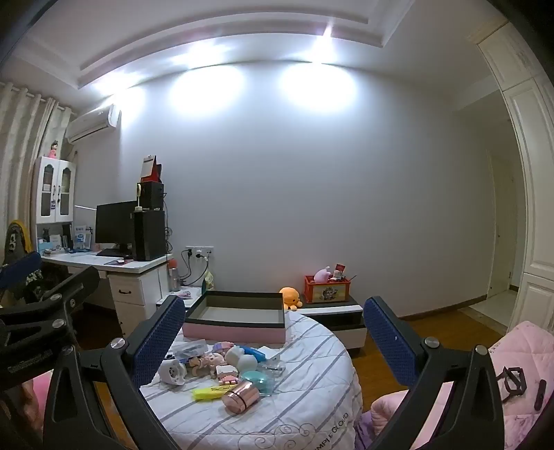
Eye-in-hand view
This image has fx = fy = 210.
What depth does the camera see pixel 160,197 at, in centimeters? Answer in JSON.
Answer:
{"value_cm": 148.7}
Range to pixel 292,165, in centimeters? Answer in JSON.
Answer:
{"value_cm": 162.4}
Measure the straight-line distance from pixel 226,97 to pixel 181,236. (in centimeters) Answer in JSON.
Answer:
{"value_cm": 127.7}
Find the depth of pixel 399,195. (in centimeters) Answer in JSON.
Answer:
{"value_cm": 165.4}
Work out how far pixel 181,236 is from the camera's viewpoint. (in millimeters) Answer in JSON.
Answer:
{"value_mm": 1659}
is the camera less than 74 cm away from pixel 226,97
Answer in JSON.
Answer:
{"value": false}
